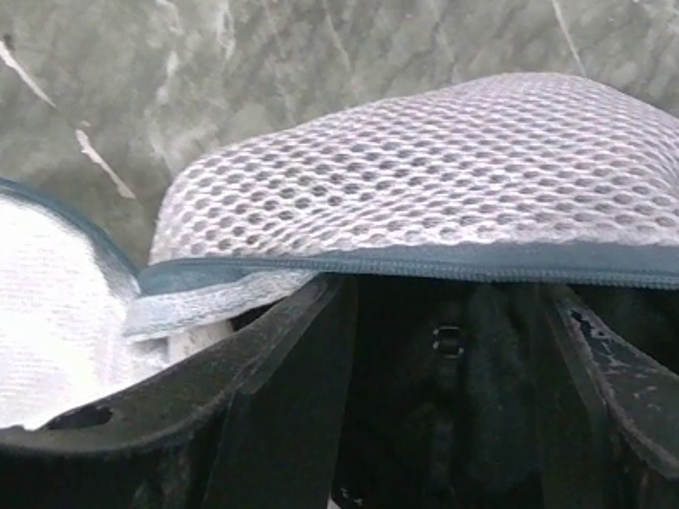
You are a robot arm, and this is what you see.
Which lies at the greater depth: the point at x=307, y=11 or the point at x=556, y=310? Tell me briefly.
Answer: The point at x=307, y=11, by depth.
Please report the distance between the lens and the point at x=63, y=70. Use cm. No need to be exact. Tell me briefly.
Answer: 27 cm, roughly.
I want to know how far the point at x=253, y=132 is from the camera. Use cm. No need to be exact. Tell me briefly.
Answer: About 26 cm.
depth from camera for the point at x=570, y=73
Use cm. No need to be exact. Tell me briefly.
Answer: It's 24 cm away.
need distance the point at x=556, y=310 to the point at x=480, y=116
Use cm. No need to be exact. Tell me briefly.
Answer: It comes to 5 cm.
